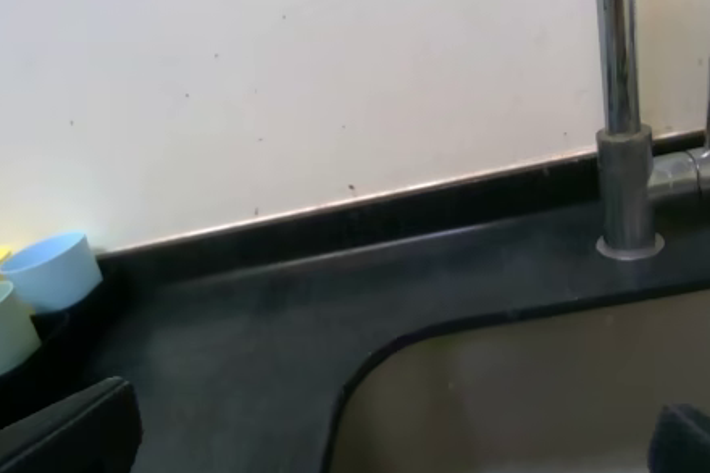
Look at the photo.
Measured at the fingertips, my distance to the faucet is 32.7 centimetres.
